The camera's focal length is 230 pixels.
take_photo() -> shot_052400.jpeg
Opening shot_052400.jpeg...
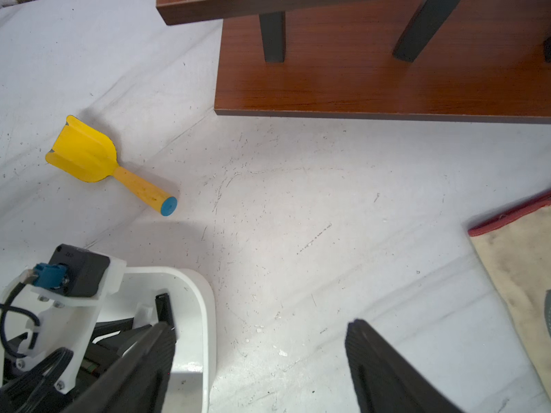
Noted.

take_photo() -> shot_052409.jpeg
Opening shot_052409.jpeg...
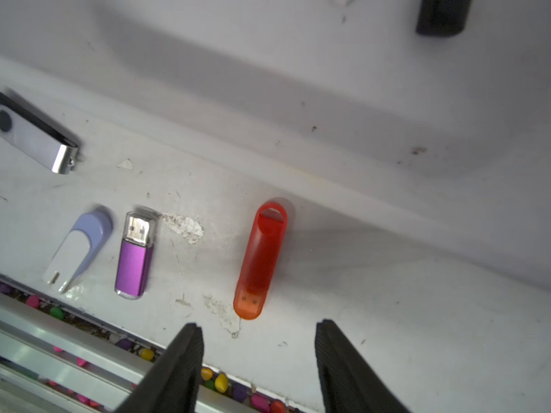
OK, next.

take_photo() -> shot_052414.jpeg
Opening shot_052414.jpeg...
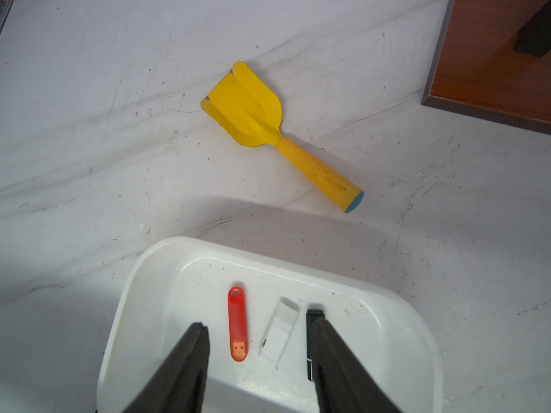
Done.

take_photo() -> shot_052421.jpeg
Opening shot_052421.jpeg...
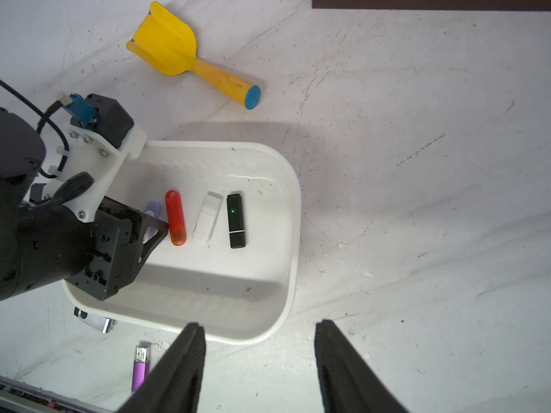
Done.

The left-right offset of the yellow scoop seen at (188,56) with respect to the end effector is 9.5 centimeters left.
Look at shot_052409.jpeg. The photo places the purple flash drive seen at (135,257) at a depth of 13.6 centimeters.
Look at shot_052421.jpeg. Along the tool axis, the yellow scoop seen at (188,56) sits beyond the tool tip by 29.3 centimeters.
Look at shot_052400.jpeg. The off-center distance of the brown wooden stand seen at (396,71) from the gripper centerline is 16.5 centimeters right.
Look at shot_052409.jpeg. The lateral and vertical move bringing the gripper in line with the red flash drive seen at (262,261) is 0.2 centimeters right and 0.6 centimeters up.
